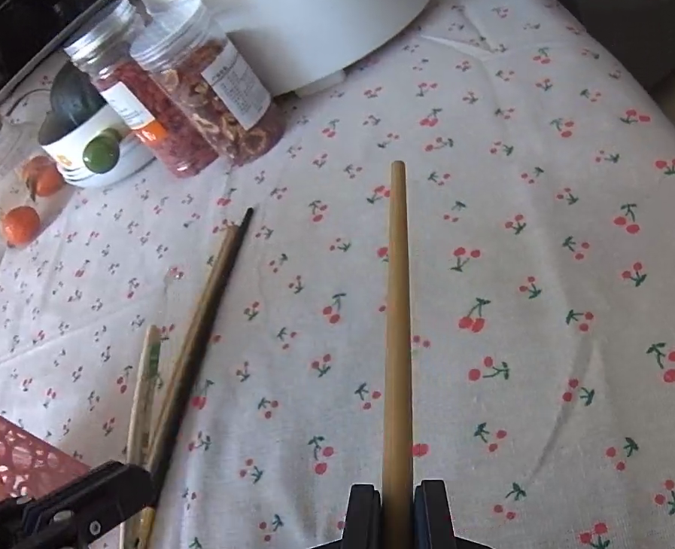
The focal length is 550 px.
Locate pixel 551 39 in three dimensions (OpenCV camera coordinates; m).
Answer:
(0.142, -0.167, 0.347)

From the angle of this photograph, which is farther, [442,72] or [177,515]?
[442,72]

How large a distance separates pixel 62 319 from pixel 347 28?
31.2 cm

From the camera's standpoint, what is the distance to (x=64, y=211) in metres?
0.537

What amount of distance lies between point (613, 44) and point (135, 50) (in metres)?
0.529

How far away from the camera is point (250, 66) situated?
1.302 ft

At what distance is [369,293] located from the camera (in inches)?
11.29

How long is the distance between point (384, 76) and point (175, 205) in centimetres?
18.6

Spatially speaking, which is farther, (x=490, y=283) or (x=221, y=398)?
(x=221, y=398)

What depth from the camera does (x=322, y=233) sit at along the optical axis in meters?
0.331

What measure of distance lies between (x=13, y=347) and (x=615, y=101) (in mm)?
497

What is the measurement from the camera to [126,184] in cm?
49.6

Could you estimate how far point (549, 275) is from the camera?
242 millimetres

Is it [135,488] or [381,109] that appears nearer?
[135,488]

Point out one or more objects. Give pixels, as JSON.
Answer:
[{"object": "single bare wooden chopstick", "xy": [397, 324]}]

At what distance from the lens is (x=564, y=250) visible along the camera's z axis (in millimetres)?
246

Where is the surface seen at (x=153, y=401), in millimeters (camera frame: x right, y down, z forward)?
(-111, 72, 317)

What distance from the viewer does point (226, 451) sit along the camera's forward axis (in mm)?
269
